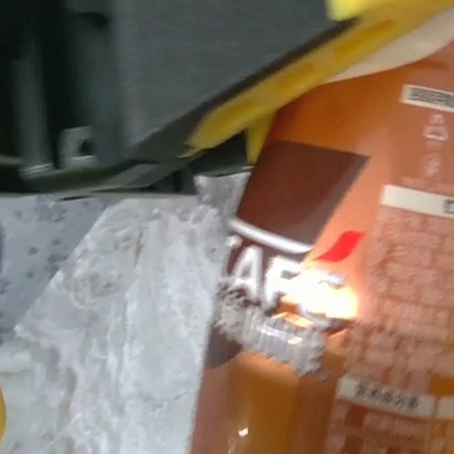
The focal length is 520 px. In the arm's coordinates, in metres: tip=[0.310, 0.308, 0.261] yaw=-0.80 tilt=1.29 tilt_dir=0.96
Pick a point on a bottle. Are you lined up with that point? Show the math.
Bottle: at (399, 310)
Where the gripper would land if lowered vertically: (259, 386)
Error right in the picture: about 0.030 m
Error up in the picture: about 0.001 m
Picture right, in the arm's axes = (cos(yaw), sin(yaw)) = (cos(-0.80), sin(-0.80)) = (0.697, -0.717)
Picture up, in the arm's axes = (-sin(yaw), cos(yaw)) = (0.717, 0.697)
Move = error right * picture right + error up * picture up = 0.030 * (0.697, -0.717) + 0.001 * (0.717, 0.697) = (0.022, -0.021) m
Target = tip + move = (0.310, 0.308) + (0.022, -0.021) = (0.332, 0.287) m
Length of the move = sqrt(0.022^2 + (-0.021)^2) = 0.030 m
Lined up (within 0.02 m)? 0.030 >= 0.02, so no
